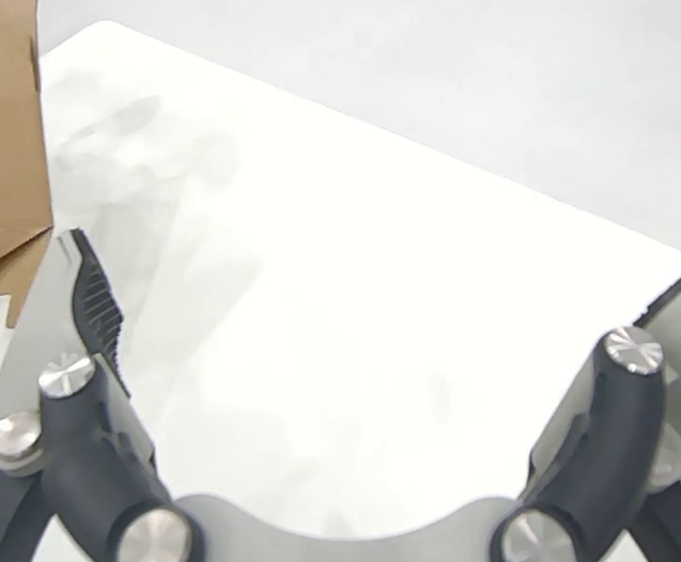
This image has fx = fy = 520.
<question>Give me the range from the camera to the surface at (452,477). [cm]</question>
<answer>26.6 centimeters</answer>
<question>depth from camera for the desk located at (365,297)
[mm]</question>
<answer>336 millimeters</answer>
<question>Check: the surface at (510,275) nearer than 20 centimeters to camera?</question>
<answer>No</answer>
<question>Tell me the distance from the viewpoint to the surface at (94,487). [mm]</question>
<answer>71 millimeters</answer>
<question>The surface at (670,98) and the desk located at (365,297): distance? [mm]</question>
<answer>1210 millimeters</answer>
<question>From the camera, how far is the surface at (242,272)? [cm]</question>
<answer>37.7 centimeters</answer>
